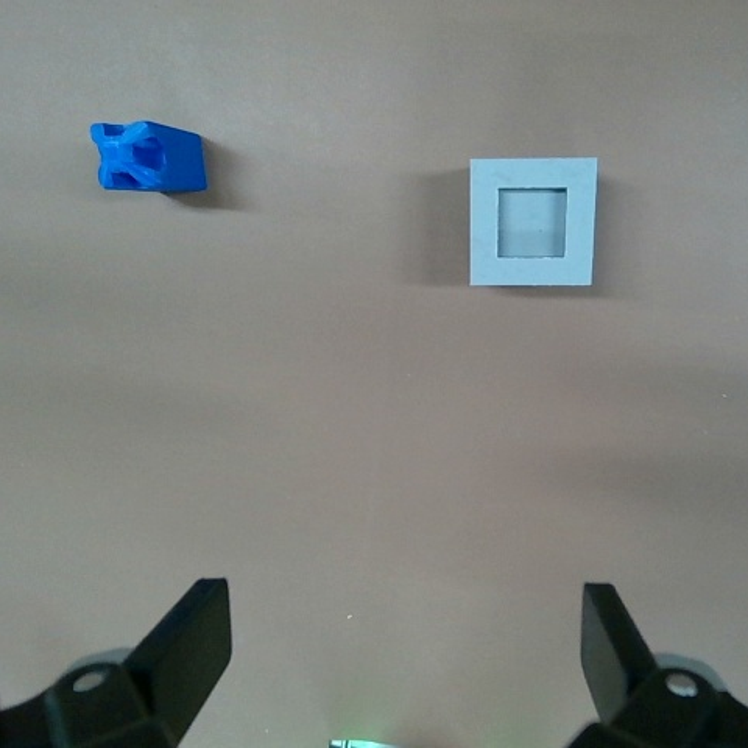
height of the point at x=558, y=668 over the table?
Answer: ~0.000 m.
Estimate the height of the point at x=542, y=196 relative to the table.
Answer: ~0.072 m.
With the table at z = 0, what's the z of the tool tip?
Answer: ~0.389 m.
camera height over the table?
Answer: ~0.526 m.
